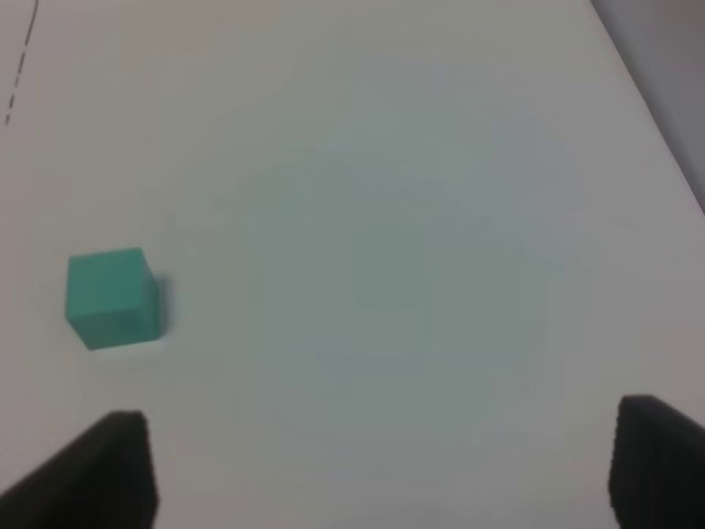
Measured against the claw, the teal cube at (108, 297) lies left.
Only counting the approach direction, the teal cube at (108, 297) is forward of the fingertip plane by 9.7 in.
